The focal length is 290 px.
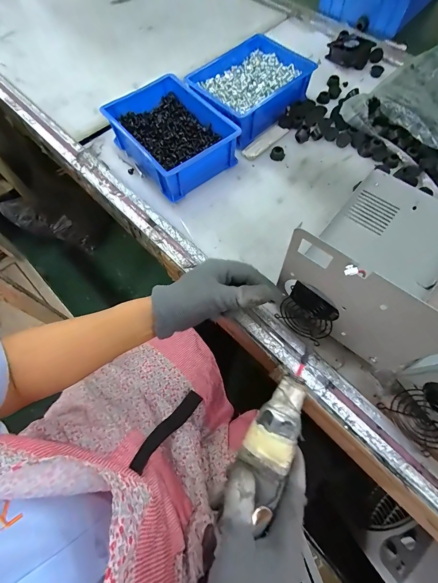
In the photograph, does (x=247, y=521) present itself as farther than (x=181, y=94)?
No

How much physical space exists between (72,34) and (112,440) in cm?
86.0

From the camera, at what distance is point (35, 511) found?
18.5 cm

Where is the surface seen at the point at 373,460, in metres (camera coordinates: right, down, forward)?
(0.173, 0.189, 0.324)

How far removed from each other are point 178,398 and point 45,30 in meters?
0.875

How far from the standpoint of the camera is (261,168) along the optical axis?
0.498 metres

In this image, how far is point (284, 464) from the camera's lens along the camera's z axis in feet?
0.792

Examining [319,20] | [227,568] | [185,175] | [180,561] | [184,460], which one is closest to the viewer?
[227,568]

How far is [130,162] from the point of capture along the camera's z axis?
512 mm

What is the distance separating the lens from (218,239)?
1.452 feet

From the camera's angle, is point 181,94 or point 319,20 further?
point 319,20

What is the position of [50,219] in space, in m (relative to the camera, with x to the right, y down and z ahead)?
(-0.754, -0.324, 1.299)

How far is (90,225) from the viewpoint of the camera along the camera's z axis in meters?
1.351

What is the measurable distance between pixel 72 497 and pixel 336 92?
717 mm

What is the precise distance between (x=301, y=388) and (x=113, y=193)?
0.416 meters

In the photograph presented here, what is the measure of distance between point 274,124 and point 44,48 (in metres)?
0.570

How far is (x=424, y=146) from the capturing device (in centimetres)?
45.8

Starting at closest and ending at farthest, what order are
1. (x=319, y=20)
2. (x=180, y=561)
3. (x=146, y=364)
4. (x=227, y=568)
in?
1. (x=227, y=568)
2. (x=180, y=561)
3. (x=146, y=364)
4. (x=319, y=20)

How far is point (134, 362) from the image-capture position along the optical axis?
0.492 meters

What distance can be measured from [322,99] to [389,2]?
0.264m

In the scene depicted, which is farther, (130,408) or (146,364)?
(146,364)

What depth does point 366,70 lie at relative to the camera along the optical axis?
0.589 metres

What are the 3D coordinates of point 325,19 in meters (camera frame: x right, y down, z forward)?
(0.246, -0.632, 0.672)
